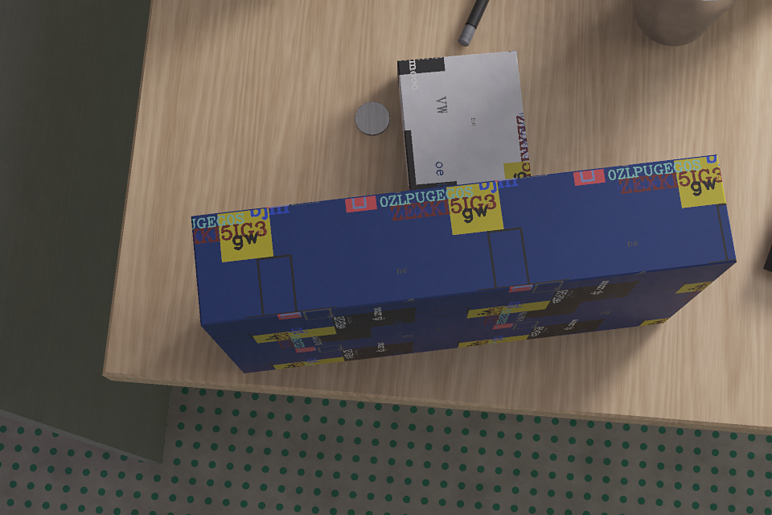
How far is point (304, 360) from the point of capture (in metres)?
0.782

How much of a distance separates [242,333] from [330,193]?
18.6 cm

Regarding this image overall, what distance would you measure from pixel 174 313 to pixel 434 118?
201 mm

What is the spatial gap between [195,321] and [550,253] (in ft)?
0.884

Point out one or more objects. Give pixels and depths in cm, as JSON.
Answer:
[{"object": "box", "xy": [462, 120], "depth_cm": 80.9}]

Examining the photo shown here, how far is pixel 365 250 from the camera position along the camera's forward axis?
0.634m

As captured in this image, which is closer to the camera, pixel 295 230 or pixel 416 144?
pixel 295 230

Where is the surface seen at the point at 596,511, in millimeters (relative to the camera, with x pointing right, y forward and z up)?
(270, 1682, -326)

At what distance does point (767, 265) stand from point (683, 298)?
11.1 cm

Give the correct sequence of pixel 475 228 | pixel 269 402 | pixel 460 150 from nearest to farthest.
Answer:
pixel 475 228 → pixel 460 150 → pixel 269 402

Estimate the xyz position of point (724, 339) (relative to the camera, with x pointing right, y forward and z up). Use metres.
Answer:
(0.208, 0.805, -0.050)

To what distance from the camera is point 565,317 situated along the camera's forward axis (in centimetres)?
73.8

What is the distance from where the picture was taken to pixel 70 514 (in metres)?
1.688

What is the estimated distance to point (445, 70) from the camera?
2.677ft

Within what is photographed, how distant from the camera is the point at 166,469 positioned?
5.574ft

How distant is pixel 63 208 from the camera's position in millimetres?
1142

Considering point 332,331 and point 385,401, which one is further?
point 385,401

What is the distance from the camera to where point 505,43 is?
2.781 feet
